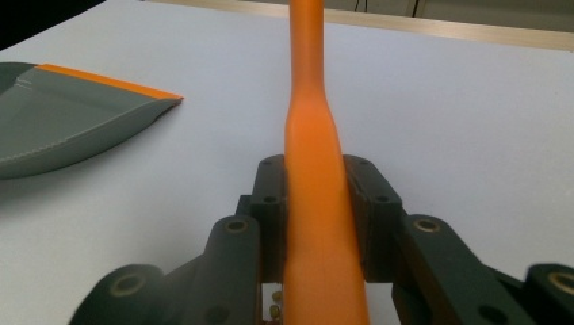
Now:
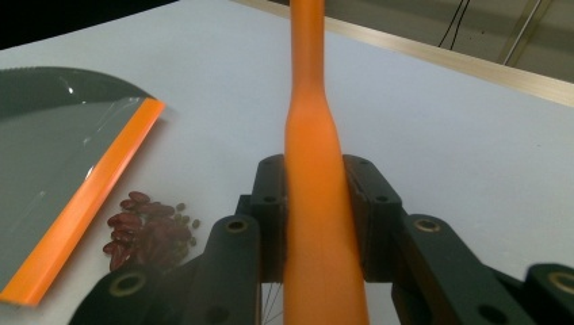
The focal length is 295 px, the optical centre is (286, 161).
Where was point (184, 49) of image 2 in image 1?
[127, 70]
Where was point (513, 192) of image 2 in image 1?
[571, 147]
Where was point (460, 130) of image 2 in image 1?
[482, 96]
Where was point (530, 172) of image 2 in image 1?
[568, 122]
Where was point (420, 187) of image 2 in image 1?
[490, 168]
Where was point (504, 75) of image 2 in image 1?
[469, 31]
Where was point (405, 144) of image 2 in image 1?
[444, 124]
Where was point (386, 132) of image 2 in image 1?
[417, 115]
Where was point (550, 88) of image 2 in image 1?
[513, 37]
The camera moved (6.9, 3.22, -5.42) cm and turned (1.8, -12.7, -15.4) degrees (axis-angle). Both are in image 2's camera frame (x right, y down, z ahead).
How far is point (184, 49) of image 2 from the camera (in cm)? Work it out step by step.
Match in image 1: (127, 70)
Lens distortion: small
With the camera's turn undone = (127, 70) rotated by (-1.8, 12.7, 15.4) degrees = (229, 59)
Shift in x = 229 - 184 = 45 px
Pixels from centre = 229 - 286 = -57 px
Depth = (focal length * move right - pixels from centre * move ahead) / shift = (295 * 6.9 - (-57) * (-5.42)) / 45 = (2035.5 - 308.94) / 45 = 1726.56 / 45 = 38.4 cm
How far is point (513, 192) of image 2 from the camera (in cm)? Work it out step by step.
Match in image 1: (571, 147)
Lens distortion: small
With the camera's turn undone = (571, 147) rotated by (-1.8, 12.7, 15.4) degrees = (725, 264)
Shift in x = 725 - 513 = 212 px
Pixels from centre = 725 - 286 = 439 px
Depth = (focal length * move right - pixels from centre * move ahead) / shift = (295 * 6.9 - 439 * (-5.42)) / 212 = (2035.5 - (-2379.38)) / 212 = 4414.88 / 212 = 20.8 cm
